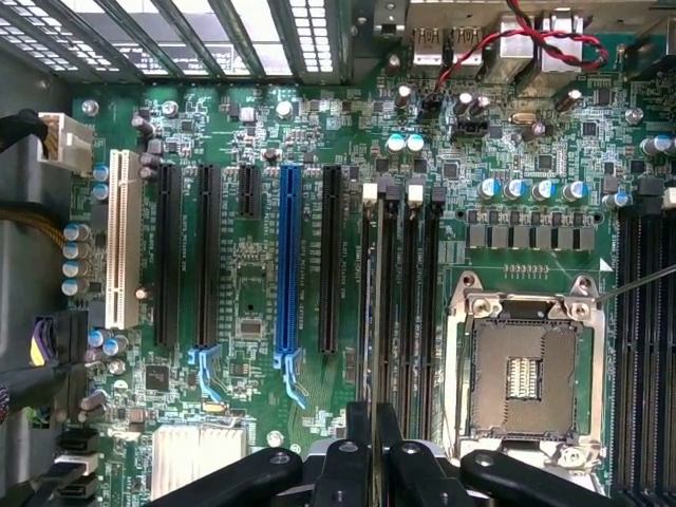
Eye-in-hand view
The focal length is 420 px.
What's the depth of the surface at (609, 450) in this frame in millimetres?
202mm
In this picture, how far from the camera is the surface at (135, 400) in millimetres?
212mm
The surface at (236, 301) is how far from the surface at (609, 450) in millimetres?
199mm
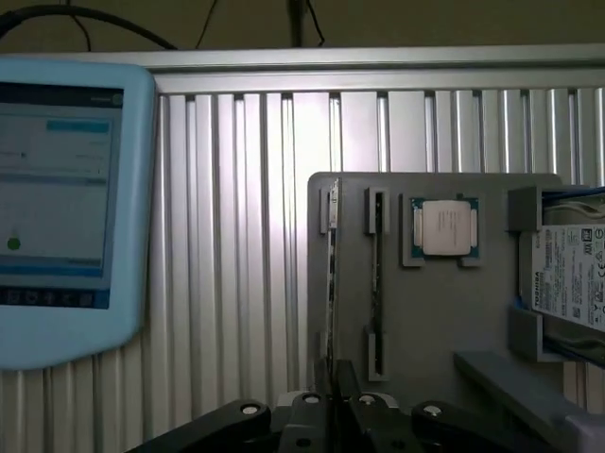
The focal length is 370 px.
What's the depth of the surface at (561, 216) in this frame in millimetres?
246mm
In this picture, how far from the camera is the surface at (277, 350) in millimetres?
305mm
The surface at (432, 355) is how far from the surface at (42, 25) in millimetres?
1544mm
